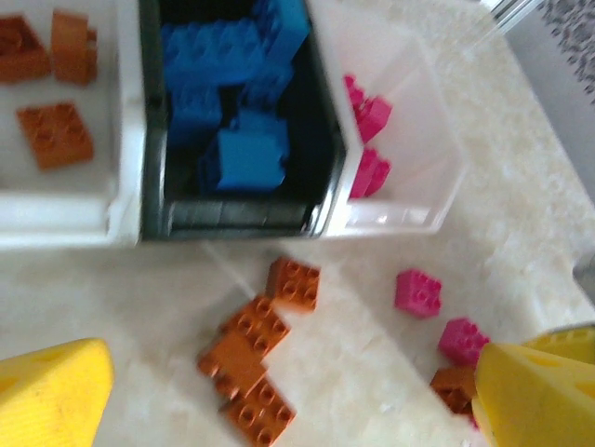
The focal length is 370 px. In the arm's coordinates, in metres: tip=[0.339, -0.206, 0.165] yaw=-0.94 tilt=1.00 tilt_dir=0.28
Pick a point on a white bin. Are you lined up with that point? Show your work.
White bin: at (402, 212)
Where the gripper would land if it went straight down: (173, 385)
Offset right in the image: about 0.149 m
Offset up in the image: about 0.128 m
Image right, in the arm's axes = (cos(yaw), sin(yaw)) = (cos(-0.94), sin(-0.94)) = (0.590, -0.808)
Image up, in the arm's axes = (-sin(yaw), cos(yaw)) = (0.808, 0.590)
Move = offset right * image right + offset up * image up = 0.149 * (0.590, -0.808) + 0.128 * (0.808, 0.590) = (0.191, -0.045) m
Goal = tip + move = (0.339, -0.206) + (0.191, -0.045) = (0.530, -0.251) m
Distance to move = sqrt(0.191^2 + (-0.045)^2) = 0.196 m
Lined up (within 0.02 m)? 0.196 >= 0.02, so no
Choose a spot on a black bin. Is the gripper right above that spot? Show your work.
Black bin: at (232, 216)
Where the gripper would land if it went straight down: (173, 385)
Offset right in the image: about 0.014 m
Offset up in the image: about 0.094 m
Image right, in the arm's axes = (cos(yaw), sin(yaw)) = (cos(-0.94), sin(-0.94)) = (0.590, -0.808)
Image up, in the arm's axes = (-sin(yaw), cos(yaw)) = (0.808, 0.590)
Move = offset right * image right + offset up * image up = 0.014 * (0.590, -0.808) + 0.094 * (0.808, 0.590) = (0.084, 0.044) m
Goal = tip + move = (0.339, -0.206) + (0.084, 0.044) = (0.423, -0.162) m
Distance to move = sqrt(0.084^2 + 0.044^2) = 0.095 m
Lined up (within 0.02 m)? 0.095 >= 0.02, so no
